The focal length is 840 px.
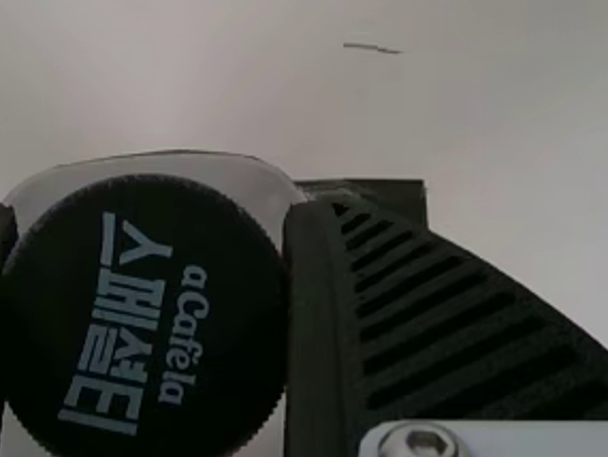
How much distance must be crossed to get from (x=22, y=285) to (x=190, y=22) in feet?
0.82

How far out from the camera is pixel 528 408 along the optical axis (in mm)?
86

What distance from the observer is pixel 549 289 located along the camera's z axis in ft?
1.19

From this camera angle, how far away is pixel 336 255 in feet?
0.36

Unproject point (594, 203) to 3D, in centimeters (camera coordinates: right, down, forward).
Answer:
(12.3, -1.1, 37.2)

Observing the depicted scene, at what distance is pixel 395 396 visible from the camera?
8.7cm

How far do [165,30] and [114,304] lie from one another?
0.25 metres

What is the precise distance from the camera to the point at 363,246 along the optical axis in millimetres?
111

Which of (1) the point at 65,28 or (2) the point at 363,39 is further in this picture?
(2) the point at 363,39

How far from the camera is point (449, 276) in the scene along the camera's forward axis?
4.09 inches

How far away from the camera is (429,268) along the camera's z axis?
4.18 inches

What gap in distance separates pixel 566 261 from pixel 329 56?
0.431ft

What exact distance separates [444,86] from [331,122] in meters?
0.05

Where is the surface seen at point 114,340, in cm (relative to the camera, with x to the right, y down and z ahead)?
(-2.4, 1.4, 10.5)

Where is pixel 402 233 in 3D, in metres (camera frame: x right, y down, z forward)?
(0.013, 0.000, 0.114)

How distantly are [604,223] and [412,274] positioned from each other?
0.953 feet

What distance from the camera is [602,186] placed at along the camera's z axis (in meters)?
0.37

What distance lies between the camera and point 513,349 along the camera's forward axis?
0.09 metres

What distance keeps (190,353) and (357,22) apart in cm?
27.1
